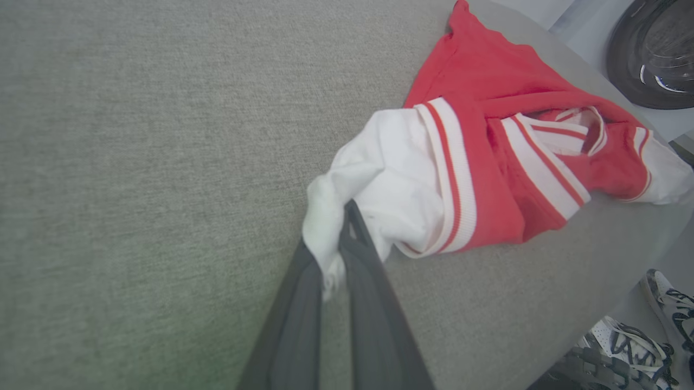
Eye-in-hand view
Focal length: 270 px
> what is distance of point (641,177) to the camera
Around 8.3 in.
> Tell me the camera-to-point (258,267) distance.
Around 4.3 in.
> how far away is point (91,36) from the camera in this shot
Around 5.2 in.
